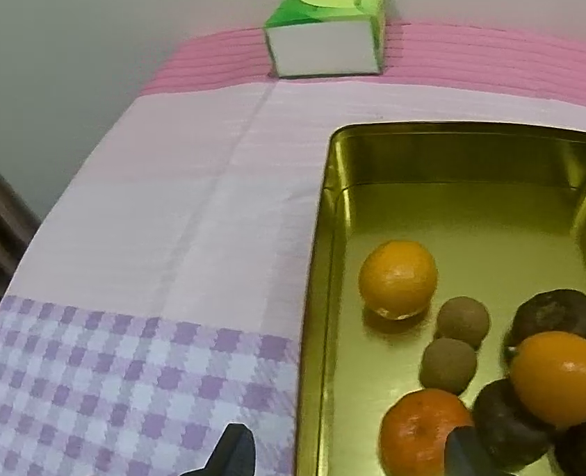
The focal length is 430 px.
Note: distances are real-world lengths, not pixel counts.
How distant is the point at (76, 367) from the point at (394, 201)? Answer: That's roughly 21 centimeters.
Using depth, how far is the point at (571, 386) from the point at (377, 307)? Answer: My estimate is 9 centimeters.
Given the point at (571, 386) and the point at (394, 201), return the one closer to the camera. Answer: The point at (571, 386), I think.
